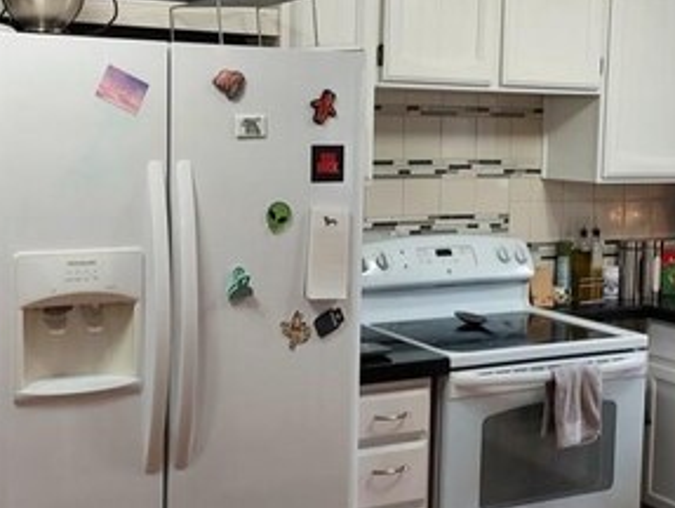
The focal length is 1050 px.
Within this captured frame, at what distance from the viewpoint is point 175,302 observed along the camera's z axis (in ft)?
7.45

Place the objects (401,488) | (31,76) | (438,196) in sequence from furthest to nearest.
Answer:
(438,196) → (401,488) → (31,76)

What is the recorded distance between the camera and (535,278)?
372 centimetres

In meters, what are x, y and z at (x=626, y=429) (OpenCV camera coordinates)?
(0.87, 0.52, 3.17)

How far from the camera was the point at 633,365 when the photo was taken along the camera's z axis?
124 inches

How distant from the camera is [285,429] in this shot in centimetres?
247

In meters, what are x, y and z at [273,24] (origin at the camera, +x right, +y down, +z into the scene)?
(-0.18, -0.64, 2.91)

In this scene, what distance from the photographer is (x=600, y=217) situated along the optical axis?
3893mm

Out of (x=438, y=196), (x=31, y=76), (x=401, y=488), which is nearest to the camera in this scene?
(x=31, y=76)

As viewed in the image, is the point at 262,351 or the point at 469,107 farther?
the point at 469,107

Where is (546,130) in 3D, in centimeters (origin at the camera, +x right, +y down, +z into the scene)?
(74, -44, 372)

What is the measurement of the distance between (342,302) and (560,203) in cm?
157

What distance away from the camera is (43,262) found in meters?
2.14

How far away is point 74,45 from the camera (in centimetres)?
212

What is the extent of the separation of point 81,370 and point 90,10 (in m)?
0.95

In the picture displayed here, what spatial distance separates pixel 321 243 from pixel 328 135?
25 centimetres

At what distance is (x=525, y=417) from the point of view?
2.98 m

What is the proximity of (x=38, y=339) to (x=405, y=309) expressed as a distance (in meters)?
1.43

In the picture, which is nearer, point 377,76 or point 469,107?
point 377,76

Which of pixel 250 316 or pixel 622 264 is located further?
pixel 622 264

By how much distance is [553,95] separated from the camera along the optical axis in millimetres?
3531

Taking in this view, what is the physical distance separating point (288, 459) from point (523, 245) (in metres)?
1.42

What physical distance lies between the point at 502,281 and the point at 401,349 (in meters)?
0.72
